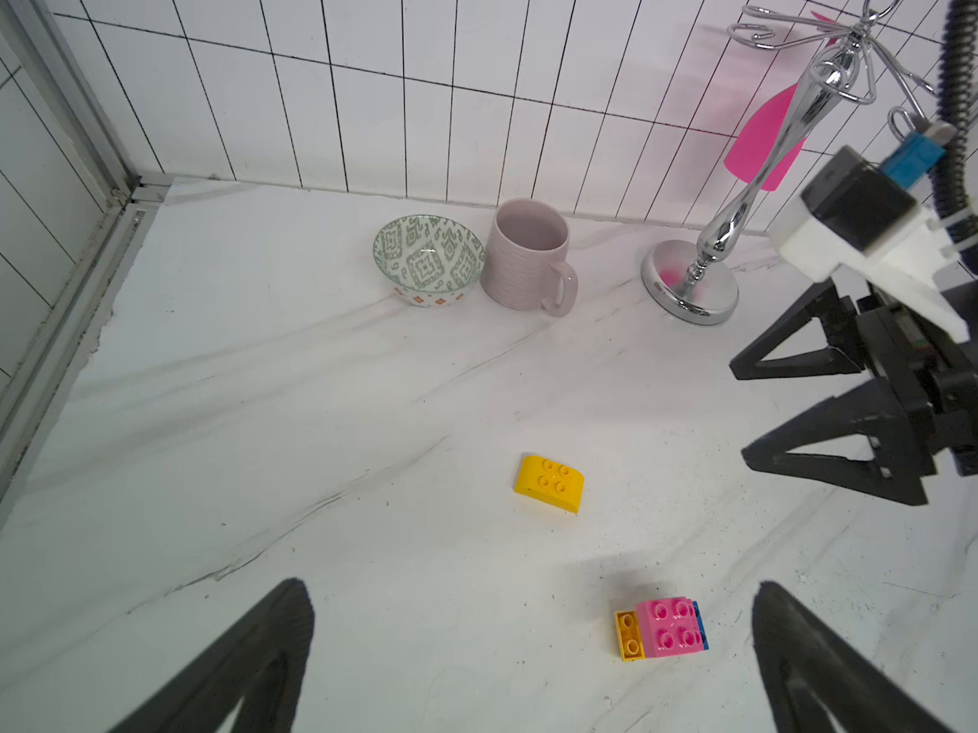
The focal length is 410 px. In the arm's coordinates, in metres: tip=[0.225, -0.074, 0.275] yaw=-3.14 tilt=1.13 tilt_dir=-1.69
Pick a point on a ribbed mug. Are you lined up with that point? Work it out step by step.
Ribbed mug: pixel (527, 255)
Going straight down, the gripper lands at: (442, 669)
Error right in the image ≈ 0.039 m
Error up in the image ≈ 0.341 m
Image right, in the arm's axes = (cos(yaw), sin(yaw)) = (cos(-3.14), sin(-3.14)) = (-1.000, -0.002)
Image up, in the arm's axes = (-sin(yaw), cos(yaw)) = (0.002, -1.000)
Move = error right × image right + error up × image up = 0.039 × (-1.000, -0.002) + 0.341 × (0.002, -1.000) = (-0.038, -0.341) m
Target = tip + move = (0.225, -0.074) + (-0.038, -0.341) = (0.187, -0.415) m
Length of the move = √((-0.038)² + (-0.341)²) = 0.343 m
Lined up (within 0.02 m)? 0.343 ≥ 0.02, so no
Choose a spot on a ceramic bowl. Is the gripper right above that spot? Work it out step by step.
Ceramic bowl: pixel (430, 260)
Going straight down, the gripper lands at: (442, 669)
Error right in the image ≈ -0.065 m
Error up in the image ≈ 0.373 m
Image right, in the arm's axes = (cos(yaw), sin(yaw)) = (cos(-3.14), sin(-3.14)) = (-1.000, -0.002)
Image up, in the arm's axes = (-sin(yaw), cos(yaw)) = (0.002, -1.000)
Move = error right × image right + error up × image up = -0.065 × (-1.000, -0.002) + 0.373 × (0.002, -1.000) = (0.066, -0.373) m
Target = tip + move = (0.225, -0.074) + (0.066, -0.373) = (0.291, -0.447) m
Length of the move = √(0.066² + (-0.373)²) = 0.379 m
Lined up (within 0.02 m)? 0.379 ≥ 0.02, so no
